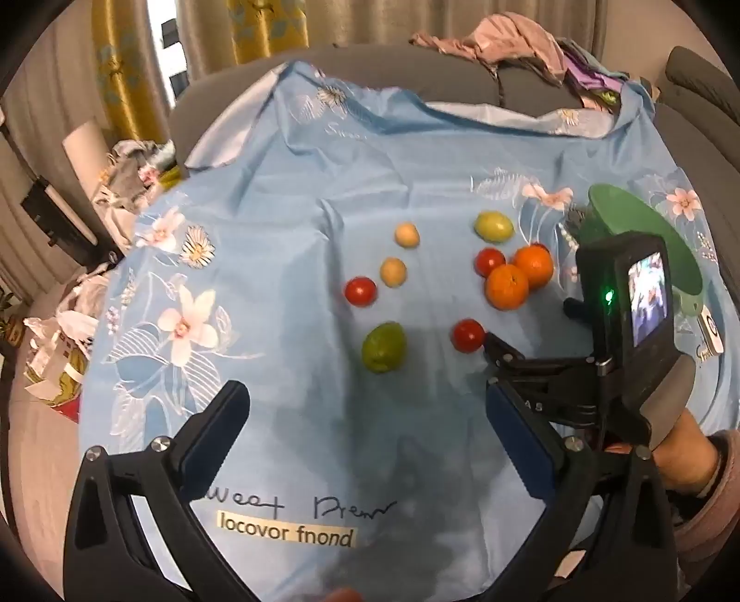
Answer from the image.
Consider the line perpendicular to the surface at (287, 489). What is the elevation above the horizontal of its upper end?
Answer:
90 deg
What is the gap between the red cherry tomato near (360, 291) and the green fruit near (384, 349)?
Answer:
1.3 inches
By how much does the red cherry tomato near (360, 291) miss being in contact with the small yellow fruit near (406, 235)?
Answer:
2.5 inches
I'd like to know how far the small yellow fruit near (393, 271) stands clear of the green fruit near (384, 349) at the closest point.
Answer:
2.1 inches
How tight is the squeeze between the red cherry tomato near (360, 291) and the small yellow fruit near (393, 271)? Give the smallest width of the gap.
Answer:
0.6 inches
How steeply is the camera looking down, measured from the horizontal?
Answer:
52 deg
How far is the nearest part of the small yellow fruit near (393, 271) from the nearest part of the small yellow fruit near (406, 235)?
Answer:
1.2 inches
